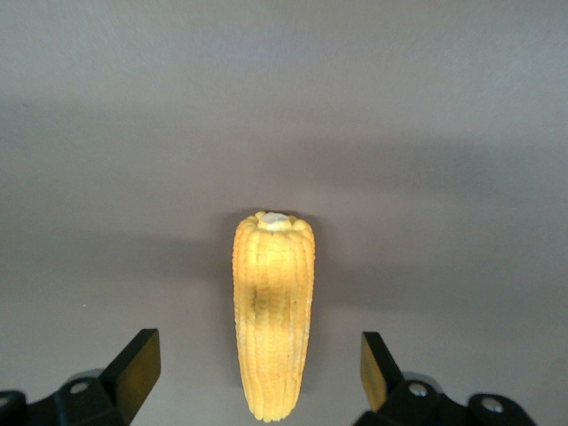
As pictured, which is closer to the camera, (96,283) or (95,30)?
(95,30)

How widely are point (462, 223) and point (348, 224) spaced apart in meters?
0.076

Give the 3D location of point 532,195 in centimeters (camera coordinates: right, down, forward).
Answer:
(16.0, -1.2, 22.1)

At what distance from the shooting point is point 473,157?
214mm

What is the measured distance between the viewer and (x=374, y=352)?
0.418 ft

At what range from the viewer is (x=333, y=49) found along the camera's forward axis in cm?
19.5

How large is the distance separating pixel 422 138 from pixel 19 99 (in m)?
0.249

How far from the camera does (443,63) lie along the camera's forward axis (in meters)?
0.196

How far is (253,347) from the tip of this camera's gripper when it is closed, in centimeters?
5.6

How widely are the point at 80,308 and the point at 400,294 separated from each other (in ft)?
0.785

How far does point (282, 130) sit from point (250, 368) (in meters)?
0.154

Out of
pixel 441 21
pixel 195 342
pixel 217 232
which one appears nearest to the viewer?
pixel 441 21

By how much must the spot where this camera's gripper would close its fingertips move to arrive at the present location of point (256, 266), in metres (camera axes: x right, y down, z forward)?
(-0.006, -0.030, 0.029)

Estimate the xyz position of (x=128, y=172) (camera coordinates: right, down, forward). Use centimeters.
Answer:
(-10.3, -2.7, 22.2)

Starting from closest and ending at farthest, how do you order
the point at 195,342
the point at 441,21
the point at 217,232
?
1. the point at 441,21
2. the point at 217,232
3. the point at 195,342

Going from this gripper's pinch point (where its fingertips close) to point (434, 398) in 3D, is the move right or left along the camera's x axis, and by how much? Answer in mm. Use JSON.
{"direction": "right", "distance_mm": 55}

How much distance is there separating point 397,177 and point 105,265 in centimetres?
21.1

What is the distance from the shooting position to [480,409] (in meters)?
0.094

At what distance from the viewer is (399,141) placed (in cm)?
21.2

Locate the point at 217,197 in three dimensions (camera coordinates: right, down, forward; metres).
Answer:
(-0.045, -0.011, 0.226)

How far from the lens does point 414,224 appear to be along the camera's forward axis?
229 millimetres

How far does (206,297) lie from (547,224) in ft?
0.789

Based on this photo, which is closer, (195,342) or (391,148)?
(391,148)

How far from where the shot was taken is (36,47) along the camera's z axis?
19.8 centimetres

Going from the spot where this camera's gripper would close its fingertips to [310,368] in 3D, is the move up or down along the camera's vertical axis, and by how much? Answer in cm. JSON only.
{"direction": "down", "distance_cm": 6.3}

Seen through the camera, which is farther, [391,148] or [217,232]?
[217,232]

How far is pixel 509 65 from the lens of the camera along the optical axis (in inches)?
7.70
